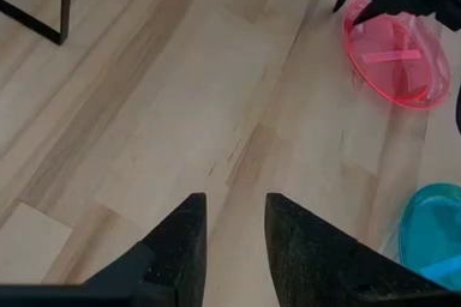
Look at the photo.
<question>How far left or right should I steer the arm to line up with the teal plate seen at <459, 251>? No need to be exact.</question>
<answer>right: 25 cm</answer>
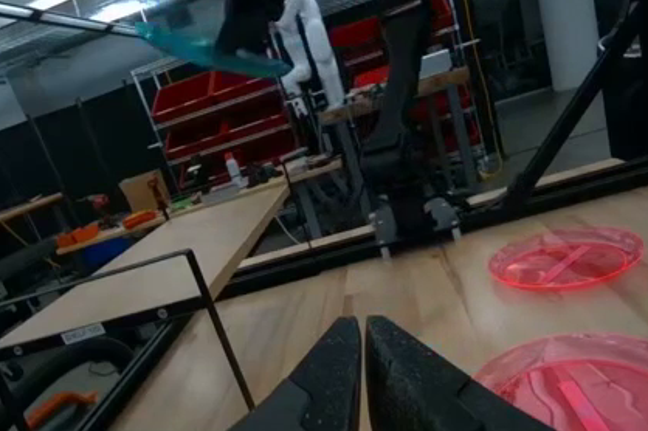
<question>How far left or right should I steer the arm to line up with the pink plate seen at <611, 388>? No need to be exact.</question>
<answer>right: 19 cm</answer>
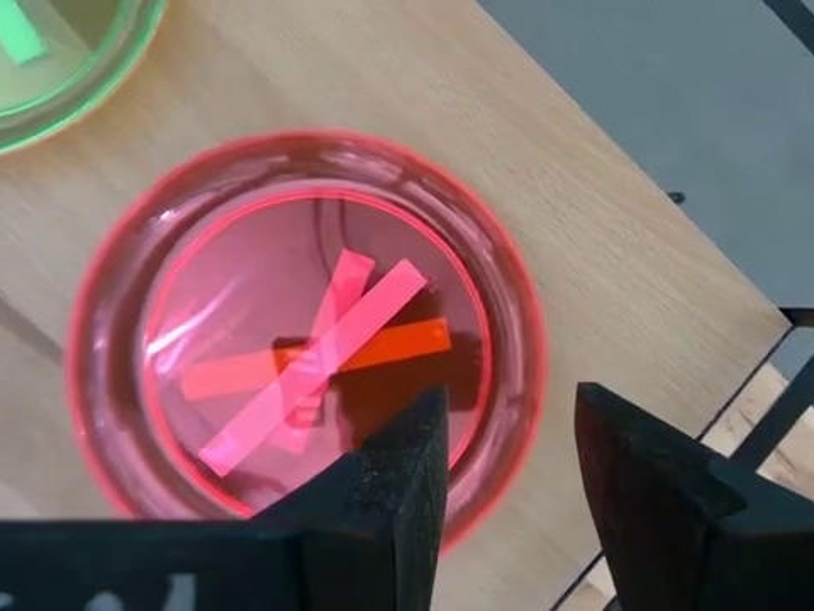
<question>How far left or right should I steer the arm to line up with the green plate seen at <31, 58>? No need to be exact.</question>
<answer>left: 16 cm</answer>
